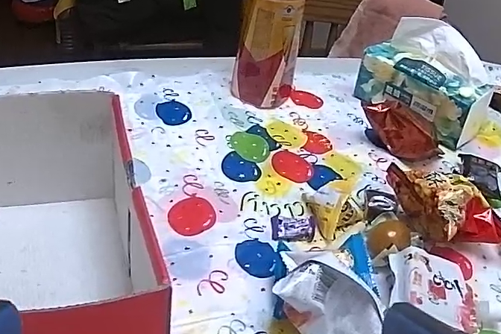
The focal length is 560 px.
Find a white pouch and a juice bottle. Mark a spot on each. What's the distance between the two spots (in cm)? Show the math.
White pouch: pixel (335, 318), depth ≈ 37.7 cm
Juice bottle: pixel (268, 27), depth ≈ 59.9 cm
Gap in the image plane ≈ 26.6 cm
Depth gap = 59.9 - 37.7 = 22.2 cm
Distance = √(gap in the image plane² + depth gap²) = √(26.6² + 22.2²) = 34.6 cm
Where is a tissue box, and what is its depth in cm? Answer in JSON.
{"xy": [425, 91], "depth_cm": 62.2}
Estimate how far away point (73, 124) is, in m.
0.443
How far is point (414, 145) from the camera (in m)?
0.574
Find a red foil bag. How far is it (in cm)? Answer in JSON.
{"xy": [402, 128], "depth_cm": 58.3}
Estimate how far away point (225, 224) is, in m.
0.481
